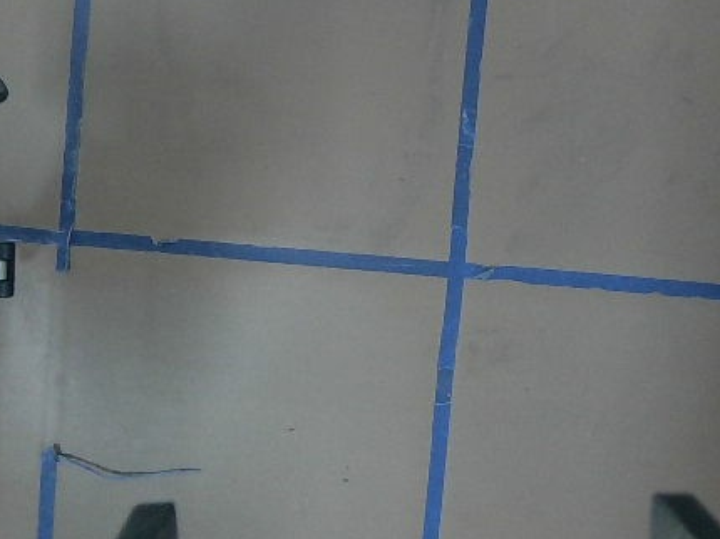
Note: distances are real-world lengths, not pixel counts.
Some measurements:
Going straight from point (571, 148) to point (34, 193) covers 13 inches.
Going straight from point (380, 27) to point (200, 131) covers 5 inches.
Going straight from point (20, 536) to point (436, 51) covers 16 inches.
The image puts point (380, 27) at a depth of 18 inches.
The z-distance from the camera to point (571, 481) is 20 inches.
